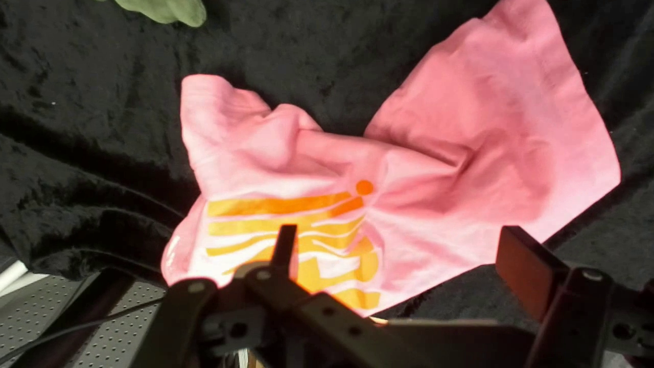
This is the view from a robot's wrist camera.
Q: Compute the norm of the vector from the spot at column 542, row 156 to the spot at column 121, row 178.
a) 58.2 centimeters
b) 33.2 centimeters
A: b)
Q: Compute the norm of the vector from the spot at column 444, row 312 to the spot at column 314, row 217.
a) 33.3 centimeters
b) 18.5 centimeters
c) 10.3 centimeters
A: b)
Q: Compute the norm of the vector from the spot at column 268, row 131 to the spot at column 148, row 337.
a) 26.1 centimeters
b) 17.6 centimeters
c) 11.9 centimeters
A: b)
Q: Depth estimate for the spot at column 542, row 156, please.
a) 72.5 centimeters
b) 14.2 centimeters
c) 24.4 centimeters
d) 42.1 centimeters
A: c)
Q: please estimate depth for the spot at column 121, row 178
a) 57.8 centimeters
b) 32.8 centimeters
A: b)
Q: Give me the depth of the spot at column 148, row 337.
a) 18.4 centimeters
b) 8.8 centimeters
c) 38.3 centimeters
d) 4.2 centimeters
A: b)
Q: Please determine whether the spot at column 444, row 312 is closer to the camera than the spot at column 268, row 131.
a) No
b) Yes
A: a)
